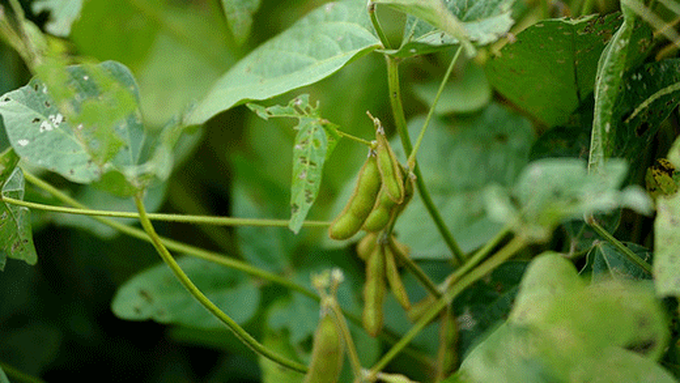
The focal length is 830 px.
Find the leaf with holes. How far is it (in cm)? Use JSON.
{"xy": [179, 302], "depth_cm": 46.8}
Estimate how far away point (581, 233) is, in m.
0.39
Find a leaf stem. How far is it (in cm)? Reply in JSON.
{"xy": [208, 256], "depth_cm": 41.6}
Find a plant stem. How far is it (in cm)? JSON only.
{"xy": [417, 174], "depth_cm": 36.6}
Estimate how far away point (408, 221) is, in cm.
47.2
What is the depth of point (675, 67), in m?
0.35
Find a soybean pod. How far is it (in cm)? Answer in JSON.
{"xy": [374, 292], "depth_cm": 38.6}
